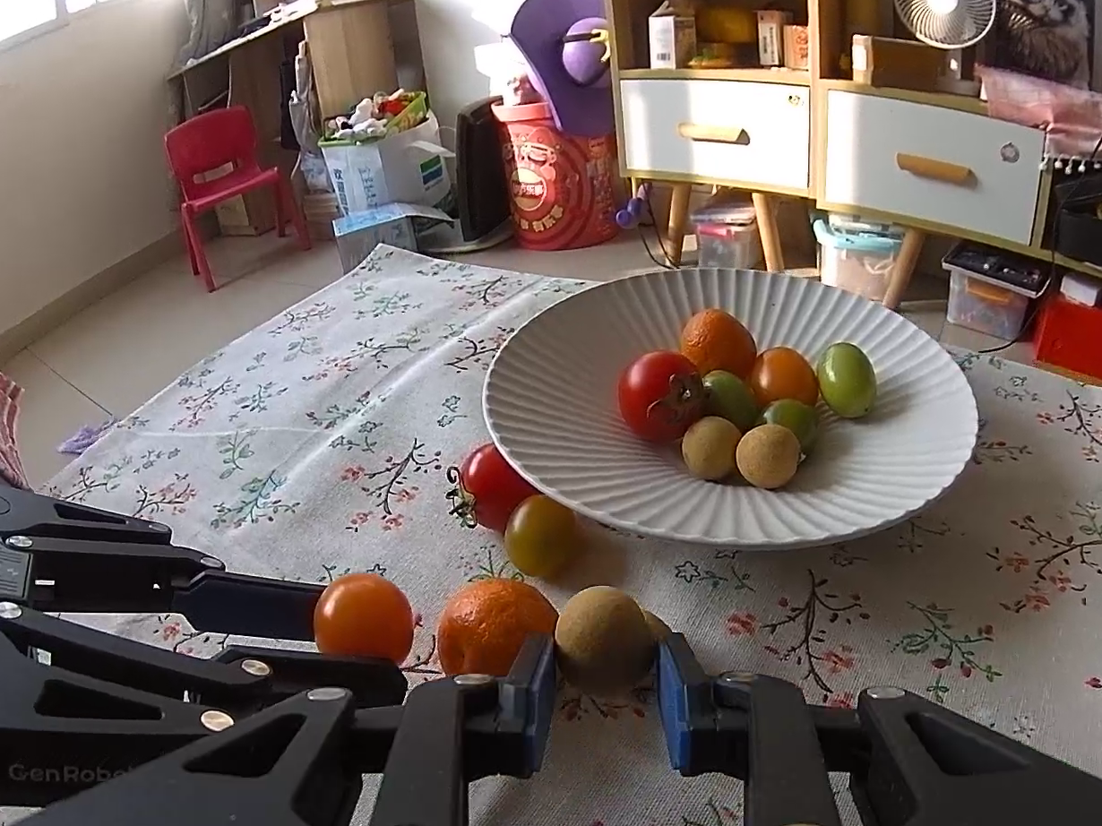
open gripper how much for the red tomato located at column 661, row 388?
[A] 3.5 cm [B] 2.0 cm
[A] 3.5 cm
Measure the white ribbed plate located at column 552, row 413 to the red tomato located at column 661, row 388, straight line.
[A] 2.4 cm [B] 1.7 cm [C] 4.7 cm [D] 3.3 cm
[C] 4.7 cm
how far away is the white ribbed plate located at column 552, row 413 from the camera in this shot
[A] 27.5 cm [B] 13.0 cm
[A] 27.5 cm
